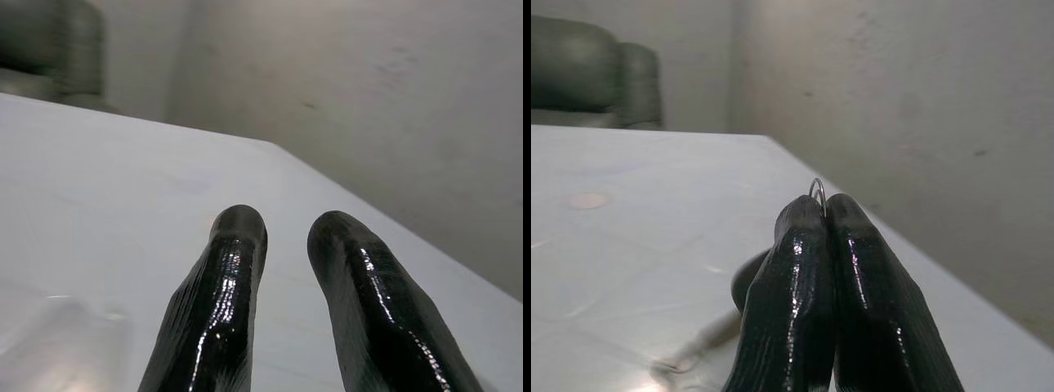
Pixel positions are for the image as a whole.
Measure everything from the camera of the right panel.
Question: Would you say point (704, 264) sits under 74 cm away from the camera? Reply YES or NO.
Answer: YES

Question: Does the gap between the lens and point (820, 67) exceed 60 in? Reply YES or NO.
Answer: NO

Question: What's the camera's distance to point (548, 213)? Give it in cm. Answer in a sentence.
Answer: The depth of point (548, 213) is 36.4 cm.

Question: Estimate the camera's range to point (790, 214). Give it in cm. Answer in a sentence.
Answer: Point (790, 214) lies at roughly 8.7 cm from the camera.

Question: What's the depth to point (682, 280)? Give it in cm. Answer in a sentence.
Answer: The range from the camera to point (682, 280) is 29.4 cm.

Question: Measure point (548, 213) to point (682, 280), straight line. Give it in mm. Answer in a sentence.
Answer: A straight line from point (548, 213) to point (682, 280) would be 192 mm long.

